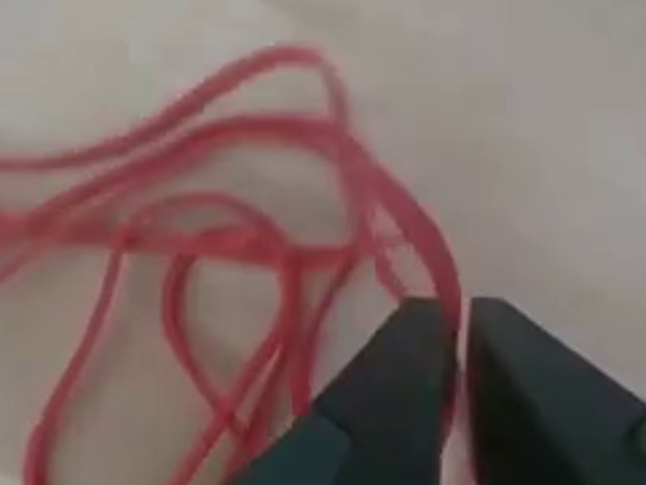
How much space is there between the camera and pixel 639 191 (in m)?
0.14

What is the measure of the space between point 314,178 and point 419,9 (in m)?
0.03

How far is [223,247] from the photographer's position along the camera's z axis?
149 millimetres

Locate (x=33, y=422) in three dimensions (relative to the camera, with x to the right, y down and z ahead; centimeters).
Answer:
(-5.0, 3.1, 15.4)

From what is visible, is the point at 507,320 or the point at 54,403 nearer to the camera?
the point at 507,320

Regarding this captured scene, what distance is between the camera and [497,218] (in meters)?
0.14

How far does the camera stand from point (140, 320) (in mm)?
151

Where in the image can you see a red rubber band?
(427, 245)

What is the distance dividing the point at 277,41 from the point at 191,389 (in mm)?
61

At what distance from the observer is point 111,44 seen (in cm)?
14.9

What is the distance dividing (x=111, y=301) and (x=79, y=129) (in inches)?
1.17

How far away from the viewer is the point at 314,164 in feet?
0.48

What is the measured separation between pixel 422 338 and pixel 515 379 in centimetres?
1.1

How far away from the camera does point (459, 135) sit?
144 mm

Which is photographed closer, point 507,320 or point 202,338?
point 507,320

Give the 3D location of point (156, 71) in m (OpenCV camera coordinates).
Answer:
(-0.028, -0.029, 0.149)

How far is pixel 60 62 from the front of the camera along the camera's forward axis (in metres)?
0.15
